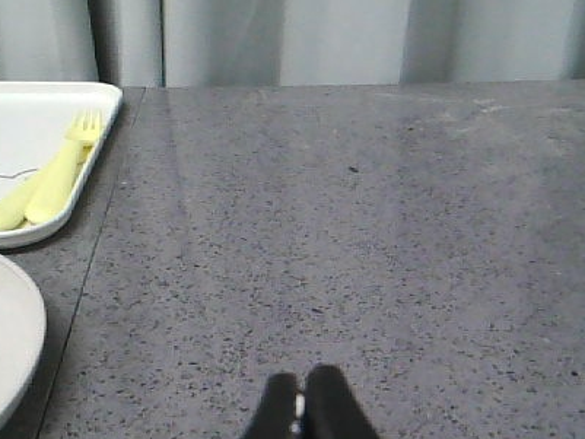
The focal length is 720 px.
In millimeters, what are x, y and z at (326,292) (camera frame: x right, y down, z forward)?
(18, 40, 391)

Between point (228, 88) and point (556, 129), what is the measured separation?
29.6 centimetres

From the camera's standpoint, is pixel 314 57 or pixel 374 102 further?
pixel 314 57

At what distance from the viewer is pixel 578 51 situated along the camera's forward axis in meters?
0.731

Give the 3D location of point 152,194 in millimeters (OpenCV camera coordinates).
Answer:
(-95, -17, 491)

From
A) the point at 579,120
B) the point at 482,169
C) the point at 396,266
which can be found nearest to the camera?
the point at 396,266

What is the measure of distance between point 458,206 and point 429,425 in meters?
0.206

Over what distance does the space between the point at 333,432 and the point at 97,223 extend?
38.7 centimetres

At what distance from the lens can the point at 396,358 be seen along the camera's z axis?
0.345m

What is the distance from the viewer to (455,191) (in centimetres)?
49.8

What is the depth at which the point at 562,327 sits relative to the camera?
366 millimetres

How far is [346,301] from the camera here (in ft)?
1.263

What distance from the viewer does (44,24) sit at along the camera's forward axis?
652 mm

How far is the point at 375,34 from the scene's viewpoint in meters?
0.690

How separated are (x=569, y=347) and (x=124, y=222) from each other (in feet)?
0.888

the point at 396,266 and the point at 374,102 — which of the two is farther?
the point at 374,102

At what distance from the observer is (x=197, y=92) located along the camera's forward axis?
0.669 metres

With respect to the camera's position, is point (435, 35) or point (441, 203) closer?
point (441, 203)

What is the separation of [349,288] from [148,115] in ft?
0.980

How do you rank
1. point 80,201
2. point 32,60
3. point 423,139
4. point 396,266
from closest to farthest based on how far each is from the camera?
point 396,266 < point 80,201 < point 423,139 < point 32,60

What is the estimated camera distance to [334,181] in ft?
1.673

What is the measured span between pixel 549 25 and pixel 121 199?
0.464 m

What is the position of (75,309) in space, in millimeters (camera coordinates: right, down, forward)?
(-114, 47, 378)
